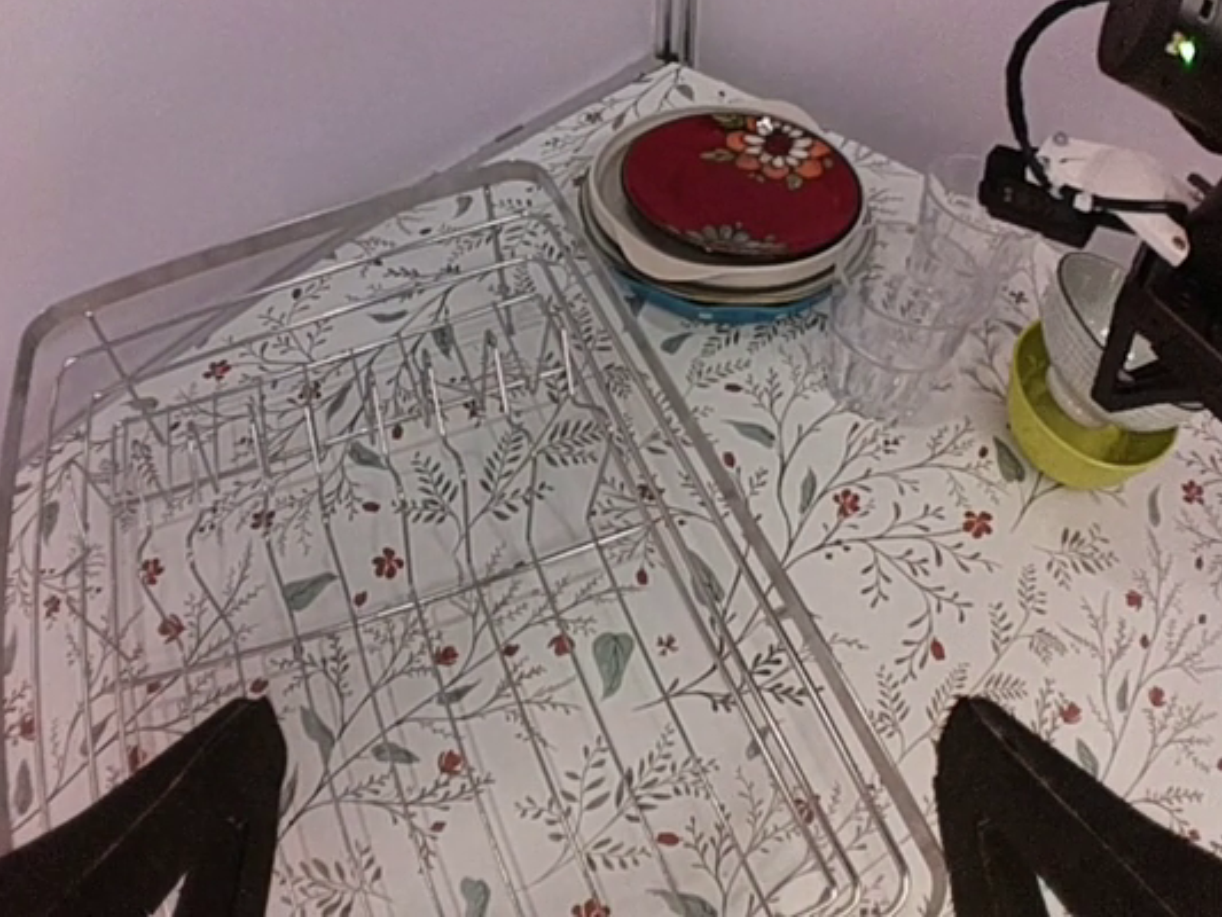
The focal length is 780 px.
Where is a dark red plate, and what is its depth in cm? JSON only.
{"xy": [748, 184], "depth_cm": 51.3}
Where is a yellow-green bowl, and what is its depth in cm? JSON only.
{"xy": [1081, 457], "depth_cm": 36.0}
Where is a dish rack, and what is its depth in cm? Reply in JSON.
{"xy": [413, 503], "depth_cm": 40.6}
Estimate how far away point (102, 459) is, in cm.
42.4
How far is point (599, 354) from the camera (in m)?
0.473
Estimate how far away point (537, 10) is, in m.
0.609
